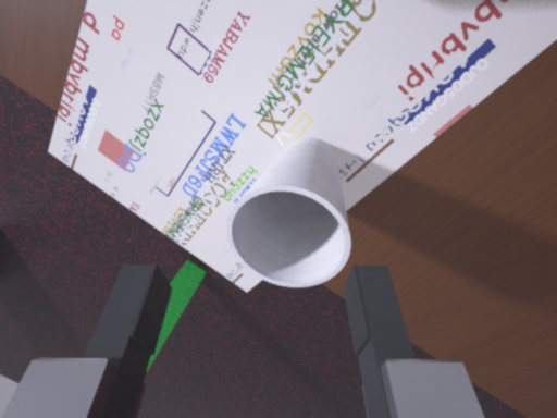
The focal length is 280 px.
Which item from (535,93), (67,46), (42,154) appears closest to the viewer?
(535,93)

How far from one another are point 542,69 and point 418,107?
72 mm

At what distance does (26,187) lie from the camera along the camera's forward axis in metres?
1.471

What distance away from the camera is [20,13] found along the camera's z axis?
227mm

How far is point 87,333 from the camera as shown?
216.0cm

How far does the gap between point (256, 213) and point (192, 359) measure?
2.225 m

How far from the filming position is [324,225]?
0.197 m

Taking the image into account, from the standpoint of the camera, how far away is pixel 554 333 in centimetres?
28.2

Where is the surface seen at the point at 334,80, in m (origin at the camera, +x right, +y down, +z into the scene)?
(0.041, -0.093, 0.205)

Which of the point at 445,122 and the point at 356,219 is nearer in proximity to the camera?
the point at 445,122

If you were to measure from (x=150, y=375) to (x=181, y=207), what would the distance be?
8.512 feet

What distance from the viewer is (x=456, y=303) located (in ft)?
0.942

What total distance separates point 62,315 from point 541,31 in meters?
2.748

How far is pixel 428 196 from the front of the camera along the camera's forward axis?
0.236m

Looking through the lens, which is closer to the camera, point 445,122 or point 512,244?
point 445,122

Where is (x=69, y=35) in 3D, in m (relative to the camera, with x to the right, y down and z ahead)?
(-0.169, -0.140, 0.228)

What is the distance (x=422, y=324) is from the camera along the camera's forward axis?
312 mm
